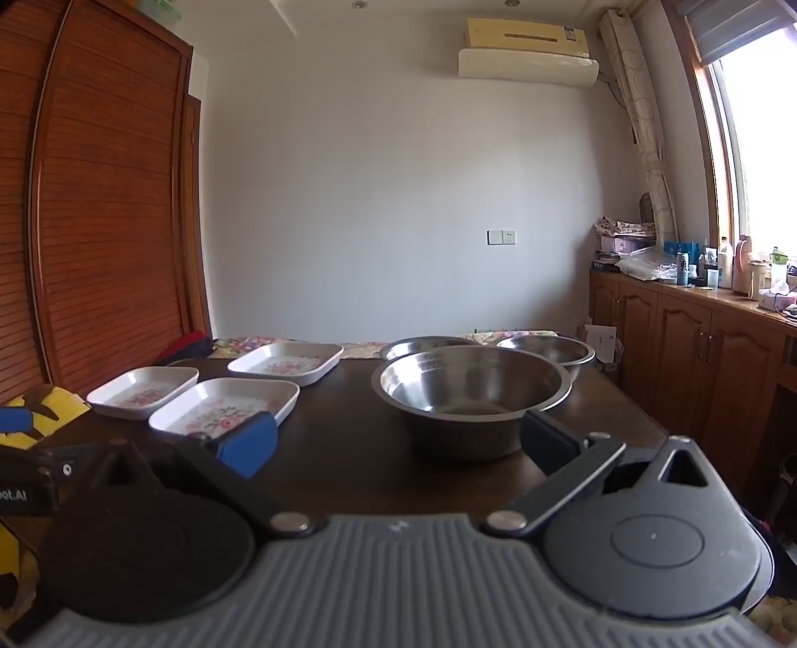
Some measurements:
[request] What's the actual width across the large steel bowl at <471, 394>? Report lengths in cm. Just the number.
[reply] 12.9
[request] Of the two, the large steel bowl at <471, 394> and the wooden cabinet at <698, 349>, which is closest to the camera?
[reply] large steel bowl
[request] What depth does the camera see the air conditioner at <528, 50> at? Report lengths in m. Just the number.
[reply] 1.705
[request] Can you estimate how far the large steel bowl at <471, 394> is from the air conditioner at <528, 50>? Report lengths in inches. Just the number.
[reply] 91.8
